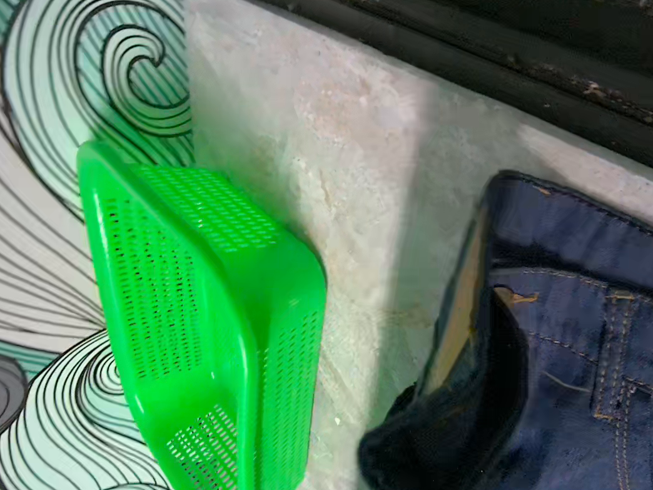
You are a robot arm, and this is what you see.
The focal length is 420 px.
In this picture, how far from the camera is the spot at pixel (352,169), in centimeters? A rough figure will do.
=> 30 cm
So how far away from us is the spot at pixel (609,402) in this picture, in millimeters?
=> 180 mm
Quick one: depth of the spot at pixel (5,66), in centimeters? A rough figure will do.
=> 40 cm
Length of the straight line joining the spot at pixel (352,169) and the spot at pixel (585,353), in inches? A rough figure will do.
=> 7 in
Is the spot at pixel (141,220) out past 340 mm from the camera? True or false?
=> true
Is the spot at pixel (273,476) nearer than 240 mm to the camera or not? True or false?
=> false
